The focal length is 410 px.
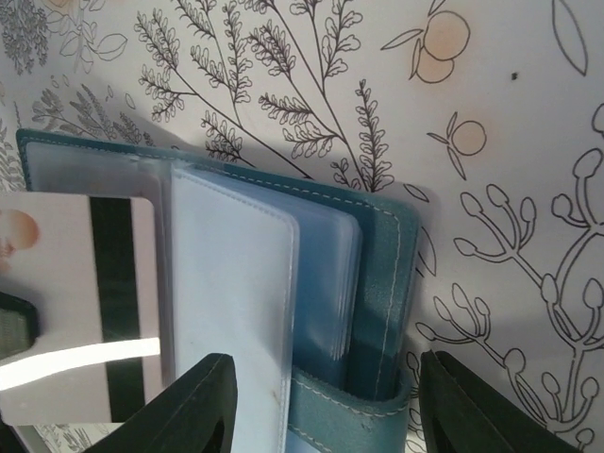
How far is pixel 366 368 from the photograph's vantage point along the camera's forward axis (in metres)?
0.10

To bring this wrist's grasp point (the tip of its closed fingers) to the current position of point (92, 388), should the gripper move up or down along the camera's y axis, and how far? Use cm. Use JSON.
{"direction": "down", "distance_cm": 2.1}

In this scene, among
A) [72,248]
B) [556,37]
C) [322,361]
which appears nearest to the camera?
[556,37]

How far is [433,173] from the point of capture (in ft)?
0.28

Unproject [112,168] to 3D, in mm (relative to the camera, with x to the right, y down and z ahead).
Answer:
(-62, -19, 136)

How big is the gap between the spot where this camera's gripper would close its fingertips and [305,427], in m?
0.02

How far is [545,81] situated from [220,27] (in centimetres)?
8.5

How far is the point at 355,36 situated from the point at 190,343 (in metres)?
0.10

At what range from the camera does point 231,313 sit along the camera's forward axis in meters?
0.12

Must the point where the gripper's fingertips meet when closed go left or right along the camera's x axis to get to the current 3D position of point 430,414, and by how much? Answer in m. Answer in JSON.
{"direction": "right", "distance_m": 0.021}

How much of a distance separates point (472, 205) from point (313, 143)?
0.137 ft

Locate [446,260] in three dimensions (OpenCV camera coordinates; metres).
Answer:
(0.032, 0.007, 0.087)

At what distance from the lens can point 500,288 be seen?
0.08 m

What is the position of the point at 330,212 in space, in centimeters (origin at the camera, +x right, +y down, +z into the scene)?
(0.6, -0.3, 8.9)

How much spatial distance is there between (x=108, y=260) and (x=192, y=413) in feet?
0.25

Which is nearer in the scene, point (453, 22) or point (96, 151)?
point (453, 22)

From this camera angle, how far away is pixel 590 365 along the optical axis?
2.89 inches

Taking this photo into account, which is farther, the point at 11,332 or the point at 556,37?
the point at 11,332

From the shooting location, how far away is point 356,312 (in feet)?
0.31

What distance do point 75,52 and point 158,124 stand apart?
57mm

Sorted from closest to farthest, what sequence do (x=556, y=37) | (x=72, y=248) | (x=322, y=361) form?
(x=556, y=37) < (x=322, y=361) < (x=72, y=248)

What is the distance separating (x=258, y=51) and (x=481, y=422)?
0.322 feet

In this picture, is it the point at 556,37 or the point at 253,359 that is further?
the point at 253,359

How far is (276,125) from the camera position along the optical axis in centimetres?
10.9

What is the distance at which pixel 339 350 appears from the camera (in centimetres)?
9.5

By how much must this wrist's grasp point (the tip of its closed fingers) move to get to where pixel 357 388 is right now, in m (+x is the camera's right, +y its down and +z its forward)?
(0.006, 0.004, 0.002)

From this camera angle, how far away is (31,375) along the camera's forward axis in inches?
5.52
